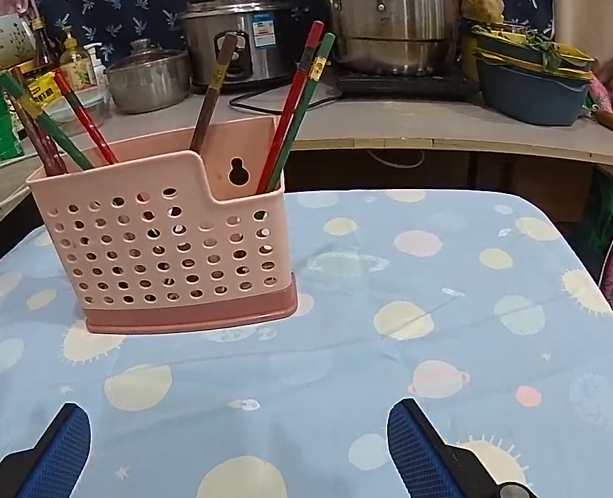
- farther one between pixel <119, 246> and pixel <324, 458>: pixel <119, 246>
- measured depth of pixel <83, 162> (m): 0.253
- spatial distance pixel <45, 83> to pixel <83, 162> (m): 0.822
